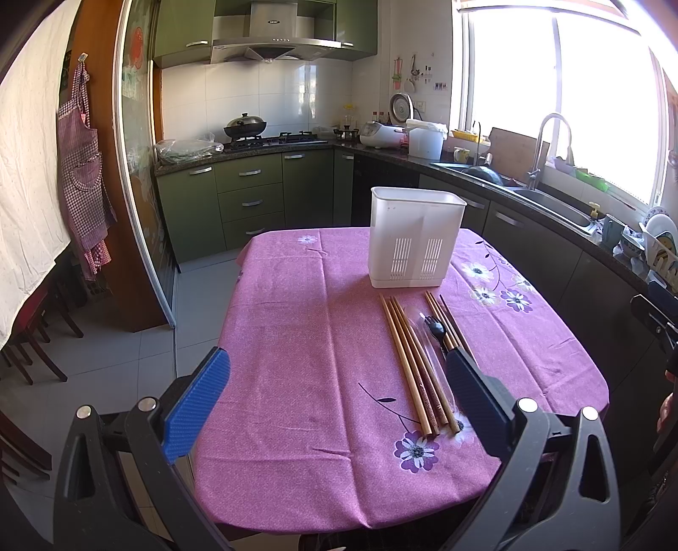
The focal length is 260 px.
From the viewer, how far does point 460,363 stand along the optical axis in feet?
0.301

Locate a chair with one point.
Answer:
(30, 339)

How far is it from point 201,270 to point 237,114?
4.328ft

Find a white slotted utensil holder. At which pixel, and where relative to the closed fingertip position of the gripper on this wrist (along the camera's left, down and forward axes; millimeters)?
(415, 237), offset (-121, -97, 251)

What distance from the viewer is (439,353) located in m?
0.322

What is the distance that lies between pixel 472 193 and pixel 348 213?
1.092 m

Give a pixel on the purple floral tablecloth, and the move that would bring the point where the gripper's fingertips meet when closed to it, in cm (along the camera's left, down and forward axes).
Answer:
(296, 339), offset (5.4, 4.8, 21.2)

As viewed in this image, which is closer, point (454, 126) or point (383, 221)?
point (383, 221)

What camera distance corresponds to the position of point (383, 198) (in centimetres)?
34.5

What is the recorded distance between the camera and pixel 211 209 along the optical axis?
1601 millimetres

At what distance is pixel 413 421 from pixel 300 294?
0.261 metres

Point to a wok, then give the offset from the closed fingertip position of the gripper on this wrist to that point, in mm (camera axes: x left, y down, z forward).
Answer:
(245, 126), offset (639, -1100, 1408)

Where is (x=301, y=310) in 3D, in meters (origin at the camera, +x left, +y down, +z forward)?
(0.053, 0.048, 0.391)

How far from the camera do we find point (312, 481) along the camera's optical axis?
18.9 cm

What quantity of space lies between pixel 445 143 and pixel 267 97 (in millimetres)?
1502

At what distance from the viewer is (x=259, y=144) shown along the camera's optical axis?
166.3 centimetres

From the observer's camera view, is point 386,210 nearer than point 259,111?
Yes

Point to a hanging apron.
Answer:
[85,169]

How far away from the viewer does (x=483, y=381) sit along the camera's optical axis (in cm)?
7.7

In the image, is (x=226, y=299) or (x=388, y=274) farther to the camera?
(x=226, y=299)

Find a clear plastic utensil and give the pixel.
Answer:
(423, 339)

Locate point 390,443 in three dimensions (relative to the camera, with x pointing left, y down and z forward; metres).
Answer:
(-0.055, 0.169, 0.223)

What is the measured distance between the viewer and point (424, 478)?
0.614 ft
